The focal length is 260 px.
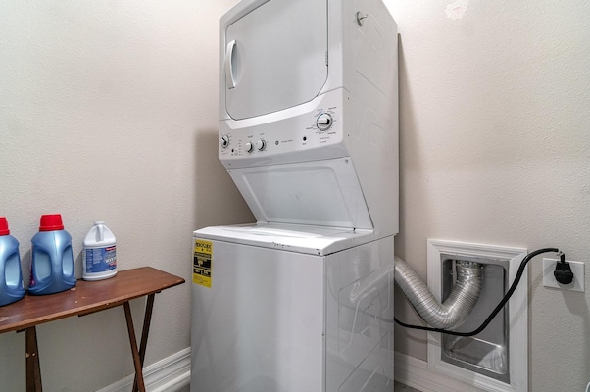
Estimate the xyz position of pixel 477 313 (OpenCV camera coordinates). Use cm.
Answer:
(95, 61, 136)

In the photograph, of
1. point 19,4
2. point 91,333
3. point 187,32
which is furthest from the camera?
point 187,32

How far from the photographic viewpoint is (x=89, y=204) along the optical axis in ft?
4.00

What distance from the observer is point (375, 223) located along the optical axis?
1.21m

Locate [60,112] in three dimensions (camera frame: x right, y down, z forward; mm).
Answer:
(-993, -357, 1139)

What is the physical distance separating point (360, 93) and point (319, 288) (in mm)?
791

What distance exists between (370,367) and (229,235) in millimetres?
857

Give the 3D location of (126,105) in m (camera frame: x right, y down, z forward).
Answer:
(-0.83, -0.45, 1.33)

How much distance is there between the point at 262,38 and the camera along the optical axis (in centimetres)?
124

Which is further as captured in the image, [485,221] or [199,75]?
[199,75]

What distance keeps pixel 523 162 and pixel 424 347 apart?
1082 mm

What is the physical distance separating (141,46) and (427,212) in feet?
5.75

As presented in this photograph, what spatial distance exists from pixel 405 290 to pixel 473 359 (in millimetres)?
504

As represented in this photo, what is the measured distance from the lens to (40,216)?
109cm

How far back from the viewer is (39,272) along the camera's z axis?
1004 mm

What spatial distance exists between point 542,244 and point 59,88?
2.19 metres

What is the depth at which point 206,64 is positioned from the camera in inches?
65.2

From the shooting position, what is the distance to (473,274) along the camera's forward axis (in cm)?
132

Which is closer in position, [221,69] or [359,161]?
[359,161]

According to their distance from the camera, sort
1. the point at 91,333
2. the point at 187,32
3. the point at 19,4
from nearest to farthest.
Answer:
the point at 19,4, the point at 91,333, the point at 187,32

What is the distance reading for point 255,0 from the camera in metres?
1.24

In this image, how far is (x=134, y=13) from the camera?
135 cm

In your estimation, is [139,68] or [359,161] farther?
[139,68]
